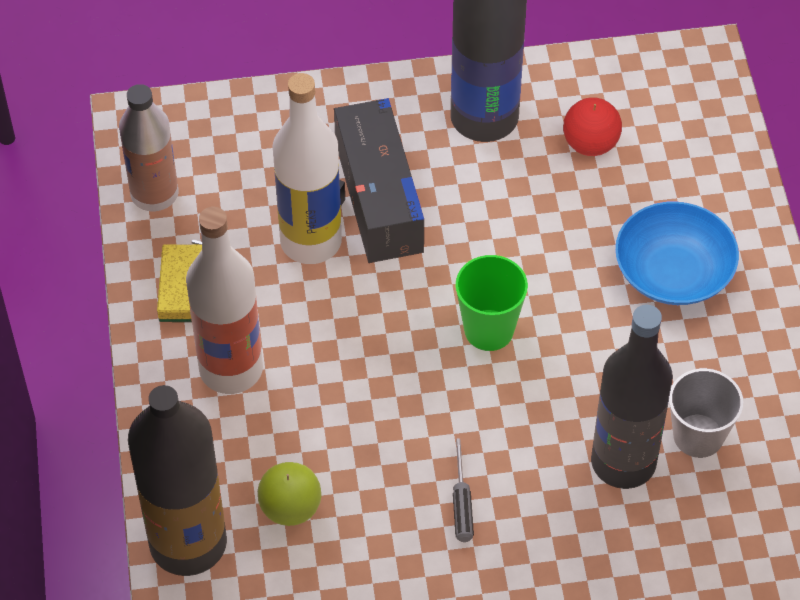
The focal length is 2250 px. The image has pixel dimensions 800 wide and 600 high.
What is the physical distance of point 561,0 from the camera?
402.9cm

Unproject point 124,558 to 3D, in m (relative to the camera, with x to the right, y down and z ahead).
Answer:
(-0.417, 0.391, 3.413)

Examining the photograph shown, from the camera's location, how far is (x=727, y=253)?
2.729 meters

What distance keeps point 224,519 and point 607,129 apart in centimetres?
70.2

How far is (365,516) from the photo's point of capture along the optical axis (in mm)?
2556

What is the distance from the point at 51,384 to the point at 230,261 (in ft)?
3.900

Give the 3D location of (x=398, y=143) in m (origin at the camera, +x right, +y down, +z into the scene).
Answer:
(-0.002, -0.192, 2.761)

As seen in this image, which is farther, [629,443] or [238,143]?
[238,143]

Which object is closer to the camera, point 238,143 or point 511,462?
point 511,462

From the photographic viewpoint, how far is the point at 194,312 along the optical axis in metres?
2.528

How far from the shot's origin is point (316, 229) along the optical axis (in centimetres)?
269.1

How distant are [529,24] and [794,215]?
1.967 feet

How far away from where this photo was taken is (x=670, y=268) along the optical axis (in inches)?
107.85

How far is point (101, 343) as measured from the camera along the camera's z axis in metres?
3.627

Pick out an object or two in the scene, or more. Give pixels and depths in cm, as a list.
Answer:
- bottle (148, 151): 269.3 cm
- bowl (677, 253): 275.2 cm

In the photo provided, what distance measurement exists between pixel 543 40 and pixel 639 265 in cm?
130.6

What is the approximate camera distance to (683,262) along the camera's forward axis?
274.4 cm
